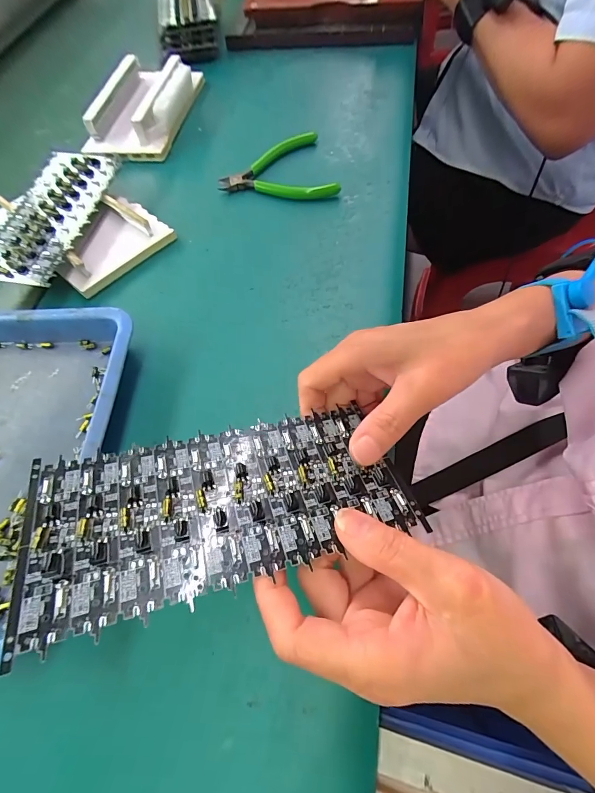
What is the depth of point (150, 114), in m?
0.394
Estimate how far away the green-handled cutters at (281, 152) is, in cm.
36.1
